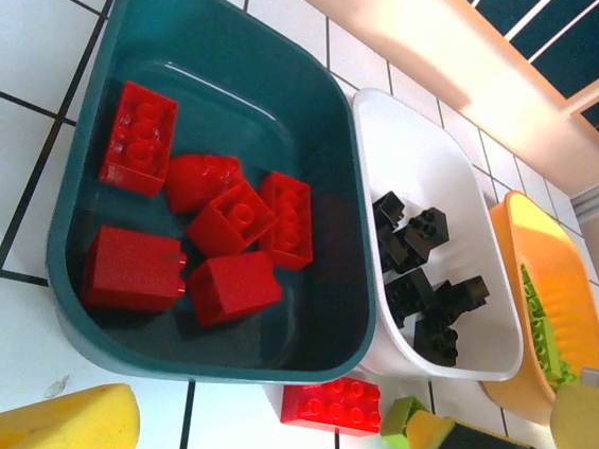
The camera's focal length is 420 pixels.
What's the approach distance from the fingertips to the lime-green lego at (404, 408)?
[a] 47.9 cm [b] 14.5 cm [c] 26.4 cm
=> b
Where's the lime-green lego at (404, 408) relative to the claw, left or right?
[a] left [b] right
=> b
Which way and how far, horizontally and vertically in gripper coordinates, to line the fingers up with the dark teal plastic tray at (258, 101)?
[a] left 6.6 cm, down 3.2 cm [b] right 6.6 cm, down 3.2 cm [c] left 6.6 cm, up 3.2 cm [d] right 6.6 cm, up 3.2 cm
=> c
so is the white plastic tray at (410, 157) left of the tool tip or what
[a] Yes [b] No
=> b
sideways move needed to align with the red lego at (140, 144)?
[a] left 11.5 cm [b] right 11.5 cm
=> a
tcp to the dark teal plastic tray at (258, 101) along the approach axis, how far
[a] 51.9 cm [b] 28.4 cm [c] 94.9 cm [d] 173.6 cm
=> b
